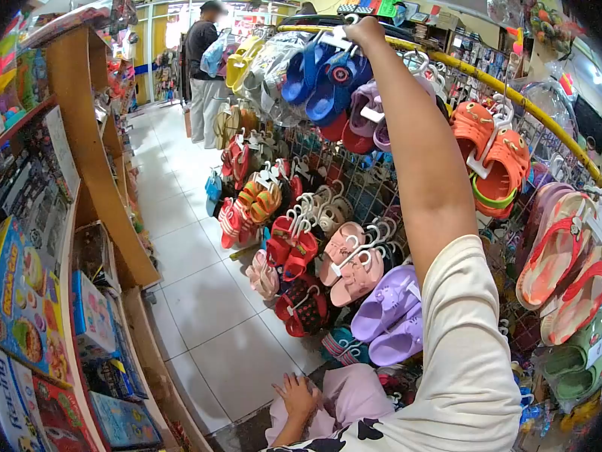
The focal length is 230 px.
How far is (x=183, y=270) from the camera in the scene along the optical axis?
120.5 cm

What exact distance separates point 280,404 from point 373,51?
2.456 ft

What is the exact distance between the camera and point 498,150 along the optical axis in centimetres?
23.6

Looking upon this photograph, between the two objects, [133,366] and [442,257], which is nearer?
[442,257]

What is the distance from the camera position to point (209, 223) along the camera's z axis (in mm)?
1565

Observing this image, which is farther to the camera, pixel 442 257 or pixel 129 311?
pixel 129 311

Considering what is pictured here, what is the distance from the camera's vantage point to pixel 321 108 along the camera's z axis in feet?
1.171

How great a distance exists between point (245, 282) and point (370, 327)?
2.851ft

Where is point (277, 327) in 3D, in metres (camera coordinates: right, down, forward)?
(-0.114, 0.510, 1.079)

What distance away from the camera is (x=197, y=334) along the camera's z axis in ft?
3.226

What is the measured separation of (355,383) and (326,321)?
0.268 meters

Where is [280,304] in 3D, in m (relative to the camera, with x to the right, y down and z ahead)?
(-0.084, 0.327, 0.932)

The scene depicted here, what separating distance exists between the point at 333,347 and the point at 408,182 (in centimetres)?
77.6

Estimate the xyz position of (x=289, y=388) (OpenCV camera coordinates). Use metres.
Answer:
(-0.029, 0.426, 0.501)

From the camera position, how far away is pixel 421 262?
17.3cm

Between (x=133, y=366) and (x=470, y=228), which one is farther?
(x=133, y=366)

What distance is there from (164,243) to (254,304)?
2.562 feet

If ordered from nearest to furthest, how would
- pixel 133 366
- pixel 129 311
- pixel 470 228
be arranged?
pixel 470 228 < pixel 133 366 < pixel 129 311

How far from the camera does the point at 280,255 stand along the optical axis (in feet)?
2.374

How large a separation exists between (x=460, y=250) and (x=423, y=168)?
7.5cm

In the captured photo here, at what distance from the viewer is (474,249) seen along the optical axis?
140 mm

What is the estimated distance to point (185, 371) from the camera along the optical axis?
0.816 meters

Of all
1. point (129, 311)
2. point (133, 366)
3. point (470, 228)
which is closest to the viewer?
point (470, 228)
